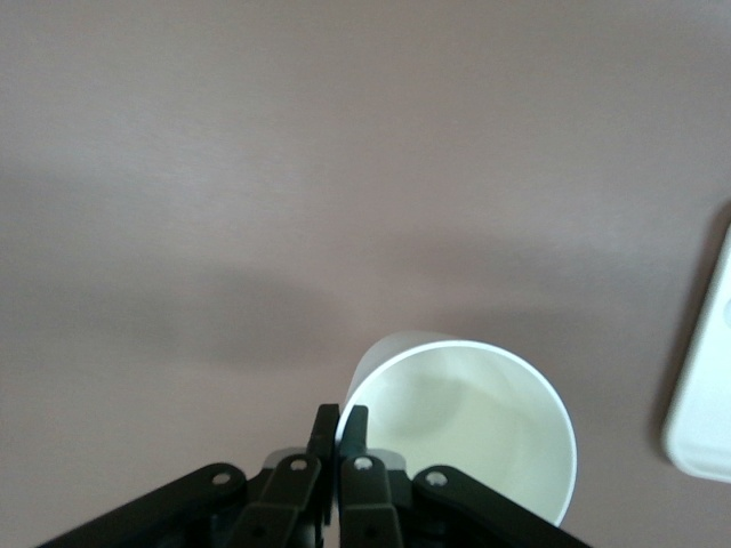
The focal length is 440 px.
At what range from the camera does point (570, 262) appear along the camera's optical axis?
1.080 feet

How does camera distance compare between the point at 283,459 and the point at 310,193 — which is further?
the point at 310,193

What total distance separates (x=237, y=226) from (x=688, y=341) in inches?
13.94

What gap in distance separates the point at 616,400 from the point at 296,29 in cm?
36.4

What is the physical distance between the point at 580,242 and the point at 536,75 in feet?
0.41

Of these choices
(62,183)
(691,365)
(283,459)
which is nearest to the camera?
(283,459)

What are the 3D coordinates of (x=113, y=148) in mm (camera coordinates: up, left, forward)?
(92, 180, 309)

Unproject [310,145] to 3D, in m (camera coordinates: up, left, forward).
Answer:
(0.094, 0.042, 0.313)

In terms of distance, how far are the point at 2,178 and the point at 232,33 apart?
0.628 ft

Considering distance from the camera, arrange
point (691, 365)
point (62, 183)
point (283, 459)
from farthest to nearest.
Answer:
point (691, 365) → point (62, 183) → point (283, 459)

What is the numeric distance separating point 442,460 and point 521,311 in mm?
168

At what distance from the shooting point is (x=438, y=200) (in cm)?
32.0

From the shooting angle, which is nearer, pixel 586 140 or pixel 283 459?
pixel 283 459

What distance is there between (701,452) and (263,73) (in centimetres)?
43.9

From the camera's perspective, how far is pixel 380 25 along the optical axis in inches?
11.94

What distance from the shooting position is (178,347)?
0.33 metres

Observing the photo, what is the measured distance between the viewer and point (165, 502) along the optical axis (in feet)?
0.34

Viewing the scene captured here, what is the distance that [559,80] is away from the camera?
312 mm

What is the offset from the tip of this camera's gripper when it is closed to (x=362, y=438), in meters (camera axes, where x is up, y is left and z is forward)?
(0.012, -0.008, -0.026)

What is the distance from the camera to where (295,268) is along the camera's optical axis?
0.32 meters

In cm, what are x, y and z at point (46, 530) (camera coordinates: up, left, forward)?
(-19.8, 25.4, 34.6)

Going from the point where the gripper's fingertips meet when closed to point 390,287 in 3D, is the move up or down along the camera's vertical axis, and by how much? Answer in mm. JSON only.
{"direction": "up", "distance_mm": 56}

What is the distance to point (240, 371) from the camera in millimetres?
333

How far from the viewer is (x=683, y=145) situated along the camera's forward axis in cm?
32.0

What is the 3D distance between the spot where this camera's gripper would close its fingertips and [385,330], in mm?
171

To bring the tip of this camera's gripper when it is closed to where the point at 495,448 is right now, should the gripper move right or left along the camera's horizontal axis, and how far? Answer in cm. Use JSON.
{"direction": "right", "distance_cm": 6.2}
